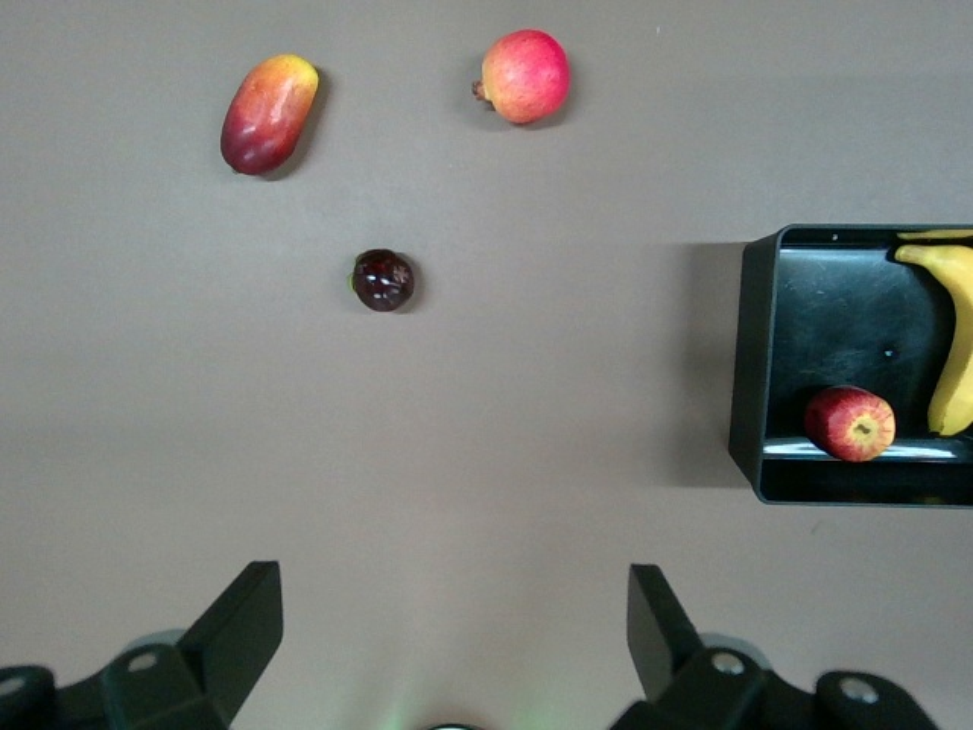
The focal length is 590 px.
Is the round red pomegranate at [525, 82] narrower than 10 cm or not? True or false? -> true
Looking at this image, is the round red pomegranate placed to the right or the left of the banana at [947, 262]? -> left
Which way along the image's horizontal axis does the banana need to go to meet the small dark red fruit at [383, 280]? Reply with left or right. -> left
